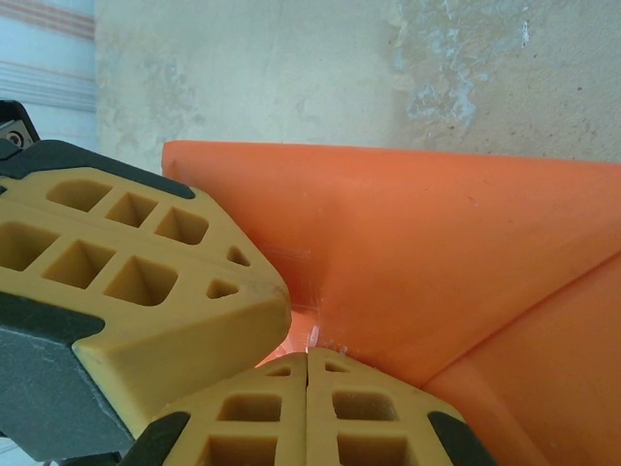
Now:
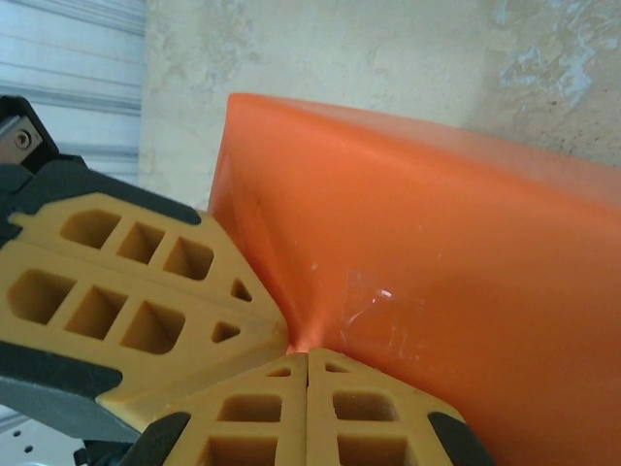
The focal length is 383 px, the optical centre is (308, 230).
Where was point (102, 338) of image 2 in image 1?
moved
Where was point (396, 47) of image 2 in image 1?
[320, 96]
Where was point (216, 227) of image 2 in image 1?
moved
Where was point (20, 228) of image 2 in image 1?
moved
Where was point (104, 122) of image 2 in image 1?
hidden
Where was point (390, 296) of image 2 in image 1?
moved
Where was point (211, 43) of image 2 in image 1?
[158, 111]
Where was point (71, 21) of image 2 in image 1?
hidden
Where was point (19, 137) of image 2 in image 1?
moved
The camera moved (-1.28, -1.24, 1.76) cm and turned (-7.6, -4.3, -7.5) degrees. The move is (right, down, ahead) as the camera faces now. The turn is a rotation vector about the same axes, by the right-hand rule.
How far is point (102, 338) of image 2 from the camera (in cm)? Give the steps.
Same point in image 1: it moved, so can't triangulate
Estimated depth ≈ 8.4 cm
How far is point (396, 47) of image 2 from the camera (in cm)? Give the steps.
Same point in image 1: (320, 96)
Lens distortion: small
Corrected for the turn = (320, 96) rotated by (7.6, 4.3, 7.5) degrees = (372, 40)
Parallax in x = 372 − 396 = -24 px
Pixels from centre = 372 − 308 = 64 px
Depth = (focal length × move right − pixels from centre × move ahead) / parallax = (383 × (-1.28) − 64 × 1.76) / (-24) = (-490.24 − 112.64) / (-24) = -602.88 / (-24) = 25.1 cm
